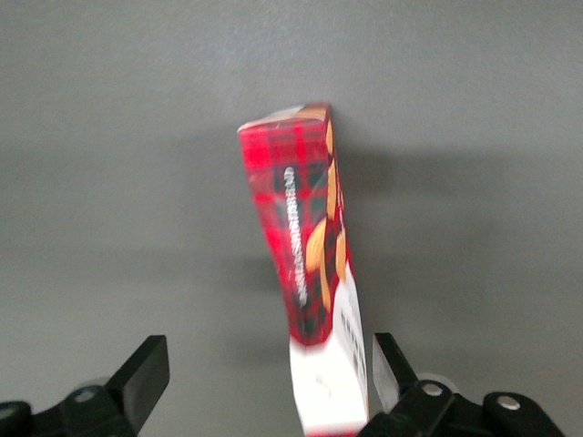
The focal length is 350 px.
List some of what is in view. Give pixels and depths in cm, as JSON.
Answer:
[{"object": "box", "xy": [304, 228], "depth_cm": 17.4}]

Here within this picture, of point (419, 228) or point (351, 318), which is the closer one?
point (351, 318)

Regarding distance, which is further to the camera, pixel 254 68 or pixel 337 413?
pixel 254 68

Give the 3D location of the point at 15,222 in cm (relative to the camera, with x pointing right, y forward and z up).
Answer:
(-24.0, 30.2, 0.1)

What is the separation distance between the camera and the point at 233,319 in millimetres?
321

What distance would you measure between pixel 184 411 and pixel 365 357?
7.80 inches

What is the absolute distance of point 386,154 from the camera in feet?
0.859

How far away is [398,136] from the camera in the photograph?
0.257 meters

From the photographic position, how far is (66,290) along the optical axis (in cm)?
32.3

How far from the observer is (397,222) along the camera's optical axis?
11.00 inches

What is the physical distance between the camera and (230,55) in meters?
0.246

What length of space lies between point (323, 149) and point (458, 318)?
0.725 ft

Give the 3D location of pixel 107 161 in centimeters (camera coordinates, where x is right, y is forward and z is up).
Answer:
(-14.7, 27.8, 4.9)

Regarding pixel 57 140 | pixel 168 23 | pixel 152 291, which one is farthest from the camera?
pixel 152 291

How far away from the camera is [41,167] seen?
284mm

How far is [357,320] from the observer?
264 millimetres

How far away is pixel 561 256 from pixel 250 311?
0.260 meters

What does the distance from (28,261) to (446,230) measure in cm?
36.2
